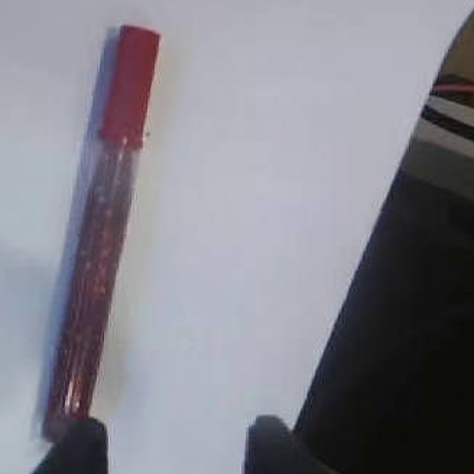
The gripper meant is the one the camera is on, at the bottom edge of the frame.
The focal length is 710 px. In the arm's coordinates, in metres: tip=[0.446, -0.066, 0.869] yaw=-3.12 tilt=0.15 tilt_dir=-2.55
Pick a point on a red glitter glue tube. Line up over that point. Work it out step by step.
Red glitter glue tube: at (98, 233)
Going straight down, the gripper lands at: (130, 284)
Error right in the image: about -0.010 m
Error up in the image: about 0.019 m
Image right, in the arm's axes = (cos(yaw), sin(yaw)) = (cos(-3.12), sin(-3.12)) = (-1.000, -0.022)
Image up, in the arm's axes = (-sin(yaw), cos(yaw)) = (0.022, -1.000)
Move = error right * image right + error up * image up = -0.010 * (-1.000, -0.022) + 0.019 * (0.022, -1.000) = (0.010, -0.019) m
Target = tip + move = (0.446, -0.066) + (0.010, -0.019) = (0.456, -0.085) m
Distance to move = sqrt(0.010^2 + (-0.019)^2) = 0.021 m
Lined up before the move (within 0.02 m)? 0.021 >= 0.02, so no
